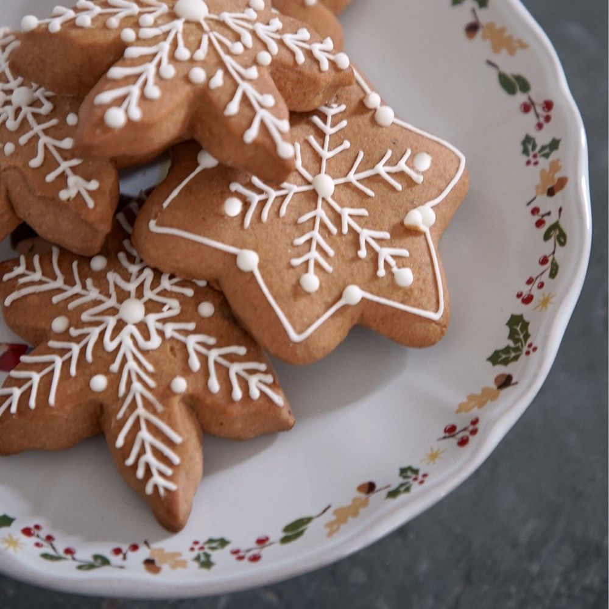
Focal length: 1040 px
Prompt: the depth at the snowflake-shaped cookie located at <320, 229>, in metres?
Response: about 0.266 metres

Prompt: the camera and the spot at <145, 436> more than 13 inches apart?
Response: nope

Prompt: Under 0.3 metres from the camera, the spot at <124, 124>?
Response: yep

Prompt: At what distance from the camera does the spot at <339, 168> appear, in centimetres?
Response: about 27.3 centimetres

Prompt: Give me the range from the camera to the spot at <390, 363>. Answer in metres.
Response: about 0.280 metres

